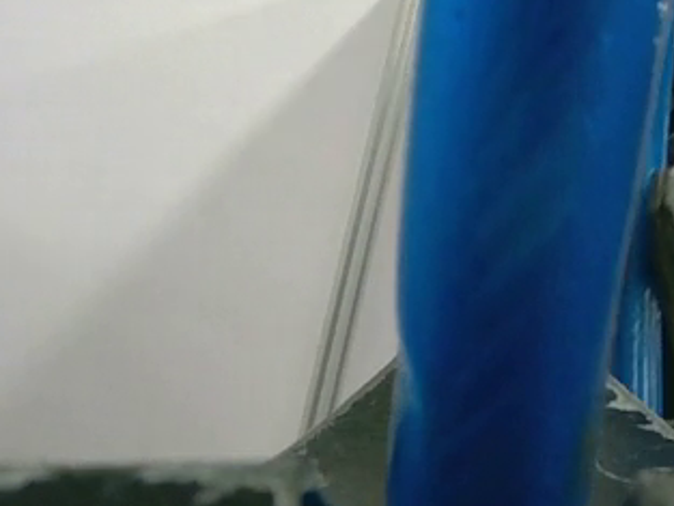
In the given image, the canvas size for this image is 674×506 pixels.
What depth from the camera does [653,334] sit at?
20.8 centimetres

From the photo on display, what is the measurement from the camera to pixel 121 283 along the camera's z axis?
0.96 m

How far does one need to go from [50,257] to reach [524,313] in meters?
0.89

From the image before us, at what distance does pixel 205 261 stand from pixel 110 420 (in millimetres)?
182

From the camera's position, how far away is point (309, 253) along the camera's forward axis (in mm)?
1150

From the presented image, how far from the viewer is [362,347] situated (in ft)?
3.85

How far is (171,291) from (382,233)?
0.29 m

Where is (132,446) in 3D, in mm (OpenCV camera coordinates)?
(-198, 192, 1000)

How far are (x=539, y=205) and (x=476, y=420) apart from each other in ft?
0.04

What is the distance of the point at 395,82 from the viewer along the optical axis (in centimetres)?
119.3

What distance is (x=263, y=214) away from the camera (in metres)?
1.09

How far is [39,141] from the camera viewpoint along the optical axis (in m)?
0.87

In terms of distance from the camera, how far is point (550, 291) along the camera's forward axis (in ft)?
0.16

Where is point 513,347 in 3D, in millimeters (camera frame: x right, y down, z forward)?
(10, 5, 50)

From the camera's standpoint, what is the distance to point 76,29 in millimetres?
882

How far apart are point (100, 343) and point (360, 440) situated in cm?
89.6

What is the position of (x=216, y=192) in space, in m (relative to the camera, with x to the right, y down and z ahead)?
(-0.123, -0.066, 1.032)
